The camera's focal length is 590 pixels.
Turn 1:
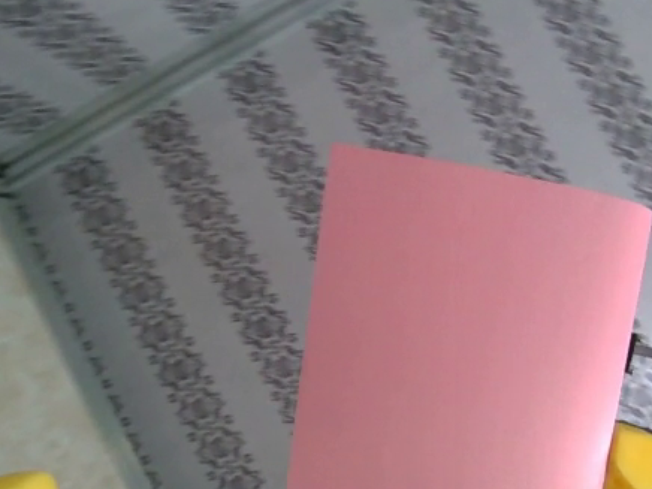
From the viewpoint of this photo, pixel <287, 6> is 30.2 in away.
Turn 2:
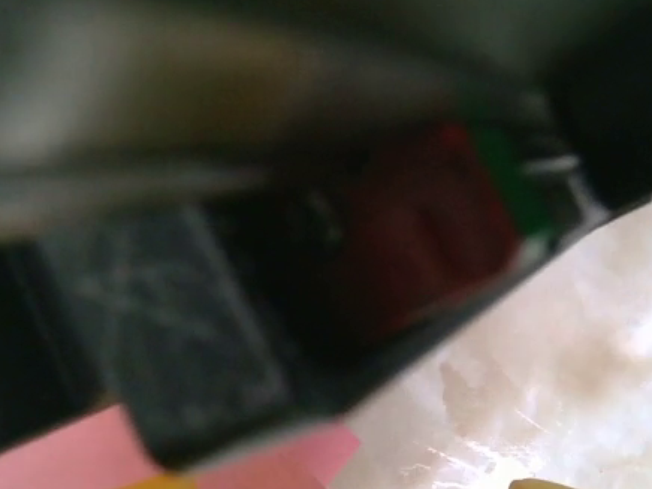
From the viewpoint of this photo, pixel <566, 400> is 6.2 in away.
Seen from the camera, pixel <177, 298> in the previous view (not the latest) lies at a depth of 31.6 in.
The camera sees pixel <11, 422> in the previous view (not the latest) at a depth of 22.4 in.
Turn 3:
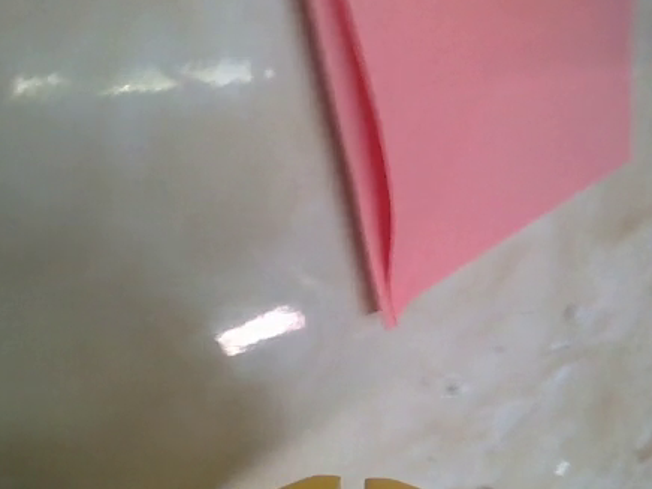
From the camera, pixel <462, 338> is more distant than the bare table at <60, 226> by 2.1 in.
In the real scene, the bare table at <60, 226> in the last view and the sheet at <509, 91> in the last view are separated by 3.5 in, point to point.
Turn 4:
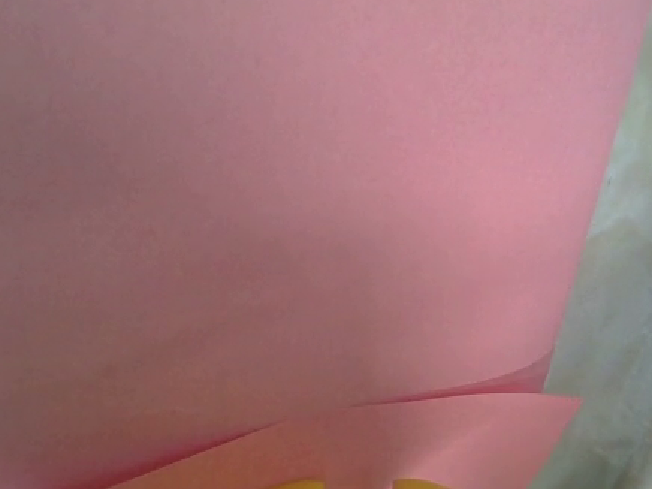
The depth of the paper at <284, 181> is 2.7 in.
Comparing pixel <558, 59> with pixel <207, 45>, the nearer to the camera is pixel <207, 45>.
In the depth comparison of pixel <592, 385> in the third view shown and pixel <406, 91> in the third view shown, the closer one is pixel <406, 91> in the third view shown.
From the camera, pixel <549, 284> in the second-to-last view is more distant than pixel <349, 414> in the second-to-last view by 1.3 in.
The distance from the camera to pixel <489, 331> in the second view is 6.2 in.
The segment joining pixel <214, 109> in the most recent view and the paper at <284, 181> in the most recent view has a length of 0.5 in.
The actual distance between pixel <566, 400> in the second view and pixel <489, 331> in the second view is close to 1.2 in.
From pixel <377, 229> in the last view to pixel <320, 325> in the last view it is 0.6 in.
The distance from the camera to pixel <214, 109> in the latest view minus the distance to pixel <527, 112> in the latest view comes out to -1.1 in.
